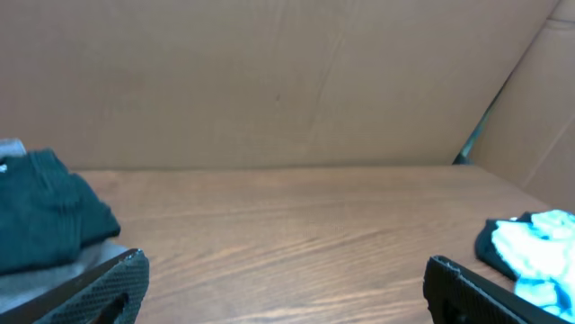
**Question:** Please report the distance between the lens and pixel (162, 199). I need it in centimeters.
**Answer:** Approximately 54.0 centimeters.

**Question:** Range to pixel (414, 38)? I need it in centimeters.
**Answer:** About 66.4 centimeters.

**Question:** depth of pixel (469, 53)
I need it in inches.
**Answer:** The camera is 29.5 inches from pixel (469, 53).

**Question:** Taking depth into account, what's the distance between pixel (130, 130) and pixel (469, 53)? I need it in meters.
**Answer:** Looks like 0.827 meters.

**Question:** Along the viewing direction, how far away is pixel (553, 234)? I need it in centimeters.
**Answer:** The depth is 67.1 centimeters.

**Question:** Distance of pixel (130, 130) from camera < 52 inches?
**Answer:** yes

